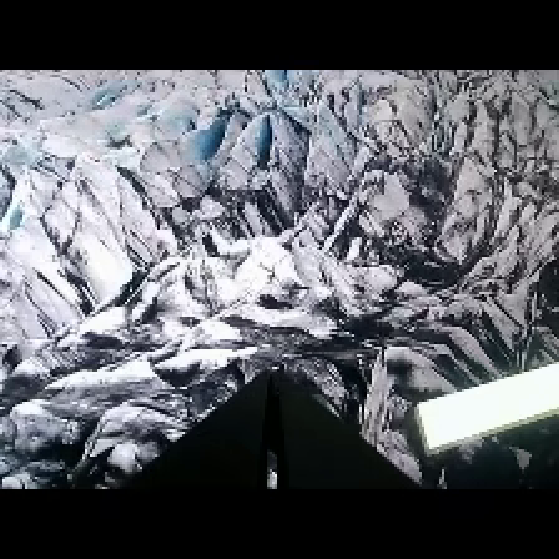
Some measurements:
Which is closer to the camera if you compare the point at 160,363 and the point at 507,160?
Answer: the point at 160,363
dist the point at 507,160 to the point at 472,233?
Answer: approximately 9.6 centimeters
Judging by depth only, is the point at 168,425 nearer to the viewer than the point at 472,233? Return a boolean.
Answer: true
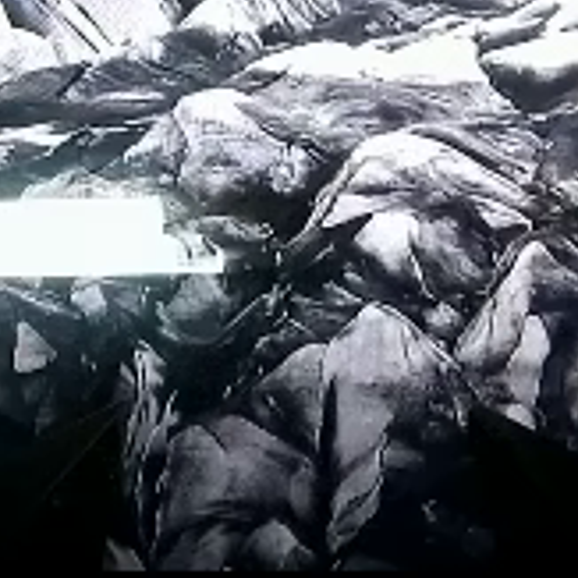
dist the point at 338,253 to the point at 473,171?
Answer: approximately 5.6 centimeters
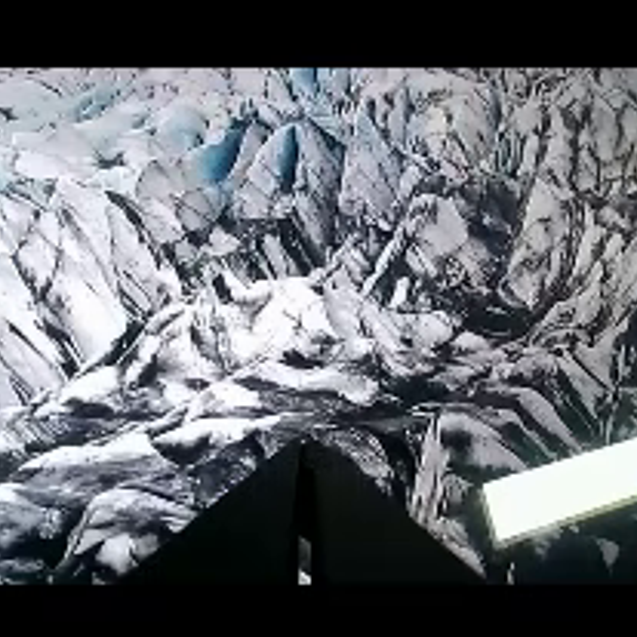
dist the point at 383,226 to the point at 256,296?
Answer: approximately 11.6 centimeters
